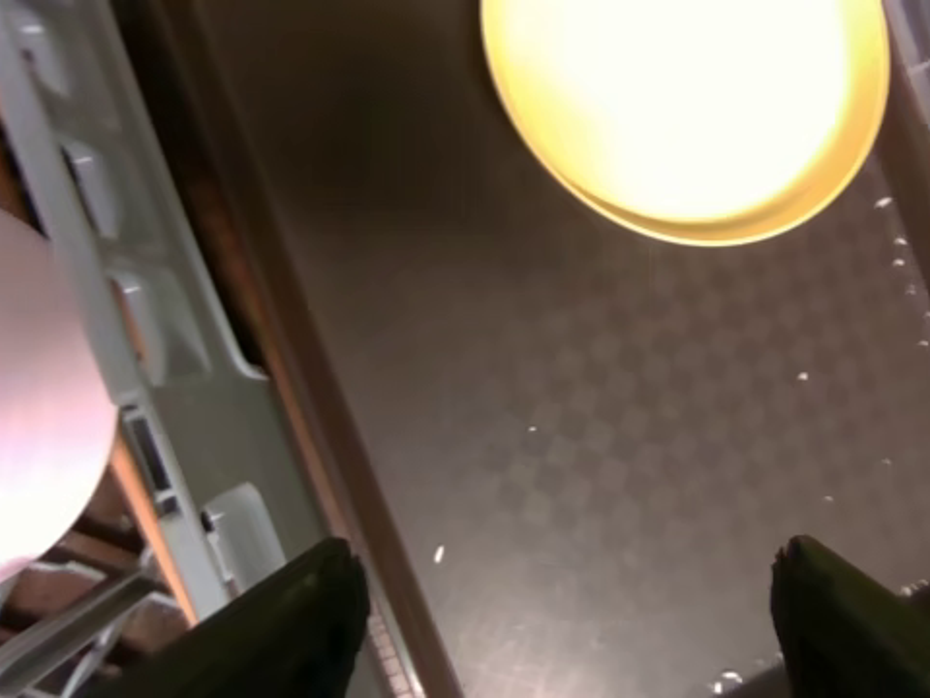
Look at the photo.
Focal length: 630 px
How far is the yellow plate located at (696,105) from the fingertips, broken down into sideways, up-down and forward-back? Use centimetres.
6.2 cm right, 4.6 cm up, 23.4 cm forward.
